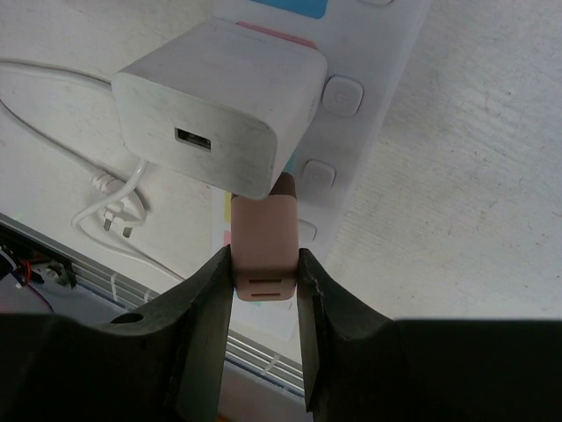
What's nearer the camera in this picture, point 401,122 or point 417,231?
point 401,122
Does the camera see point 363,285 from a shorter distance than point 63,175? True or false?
true
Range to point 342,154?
156 mm
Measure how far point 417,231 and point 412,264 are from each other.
30 mm
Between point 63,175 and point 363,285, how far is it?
271 mm
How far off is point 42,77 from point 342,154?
212 mm
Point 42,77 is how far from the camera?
229 mm
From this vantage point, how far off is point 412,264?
228 mm
